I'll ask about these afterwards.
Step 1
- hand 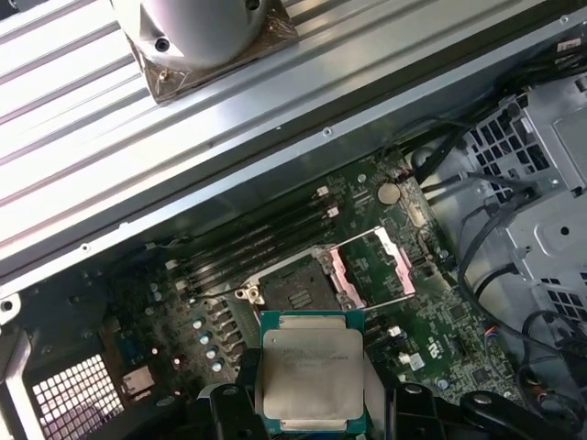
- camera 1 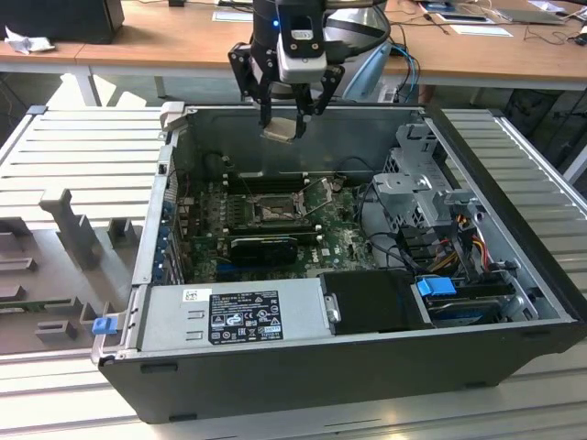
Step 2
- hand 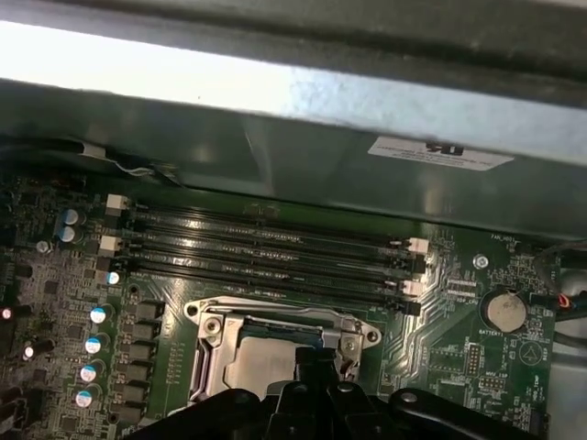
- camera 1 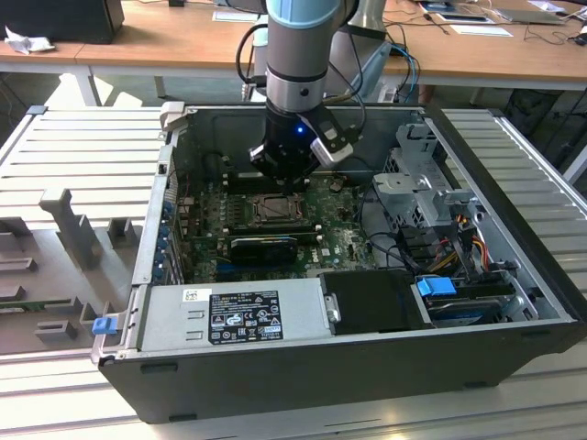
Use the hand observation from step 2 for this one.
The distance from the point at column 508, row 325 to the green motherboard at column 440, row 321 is 0.03 m.
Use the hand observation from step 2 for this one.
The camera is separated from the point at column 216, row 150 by 0.13 m.
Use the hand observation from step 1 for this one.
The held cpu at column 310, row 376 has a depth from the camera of 0.15 m.
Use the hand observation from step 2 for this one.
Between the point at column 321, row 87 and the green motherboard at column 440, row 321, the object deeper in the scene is the green motherboard at column 440, row 321.
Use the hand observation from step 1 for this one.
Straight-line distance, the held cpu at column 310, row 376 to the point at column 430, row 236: 0.22 m.
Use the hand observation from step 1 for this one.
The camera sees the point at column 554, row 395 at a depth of 0.31 m.
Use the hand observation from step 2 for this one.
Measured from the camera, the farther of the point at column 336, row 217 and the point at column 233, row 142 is the point at column 336, row 217.
